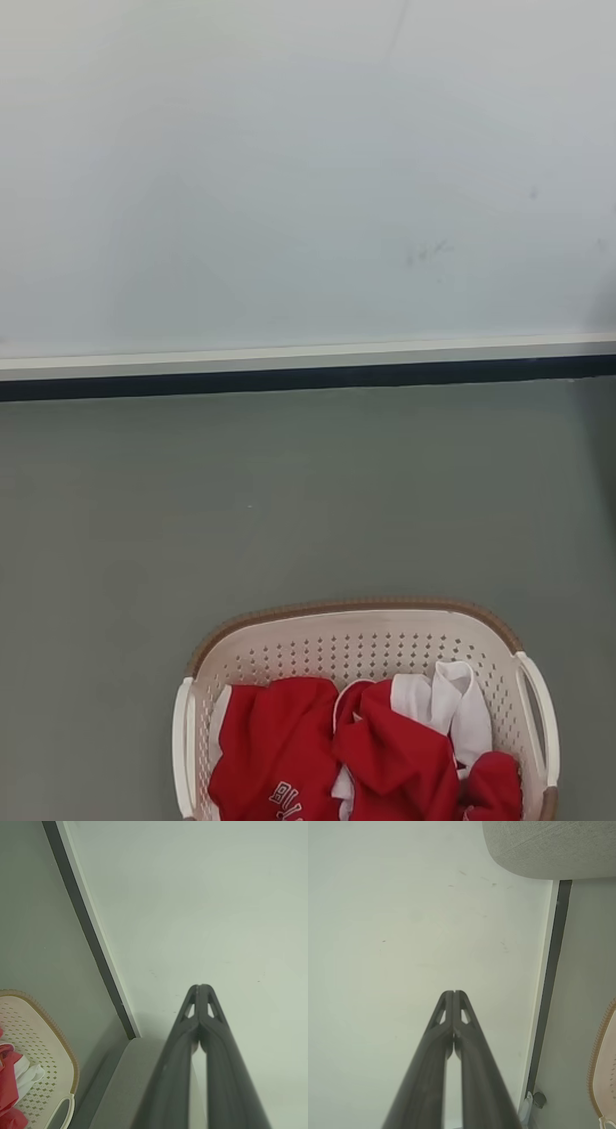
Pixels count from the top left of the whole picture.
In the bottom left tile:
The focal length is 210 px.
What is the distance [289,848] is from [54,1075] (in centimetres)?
77.7

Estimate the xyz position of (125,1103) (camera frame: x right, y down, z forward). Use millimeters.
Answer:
(-87, 395, 648)

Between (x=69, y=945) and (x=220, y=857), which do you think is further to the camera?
(x=69, y=945)

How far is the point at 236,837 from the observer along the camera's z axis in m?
0.501

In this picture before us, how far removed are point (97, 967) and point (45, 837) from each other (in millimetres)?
409

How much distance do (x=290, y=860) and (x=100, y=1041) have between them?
83.9cm

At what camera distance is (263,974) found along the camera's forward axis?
2.108ft

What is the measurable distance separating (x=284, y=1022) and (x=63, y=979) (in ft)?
2.476

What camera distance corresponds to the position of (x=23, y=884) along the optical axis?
56.8cm

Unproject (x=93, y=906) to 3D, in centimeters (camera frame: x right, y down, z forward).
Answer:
(-18.0, -21.1, 69.7)

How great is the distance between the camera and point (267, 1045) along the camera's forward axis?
73.7cm

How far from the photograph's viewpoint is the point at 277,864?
0.496 metres

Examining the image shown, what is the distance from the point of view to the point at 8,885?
53.1 cm

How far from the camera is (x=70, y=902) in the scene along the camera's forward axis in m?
0.712

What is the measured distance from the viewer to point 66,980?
68.3 cm
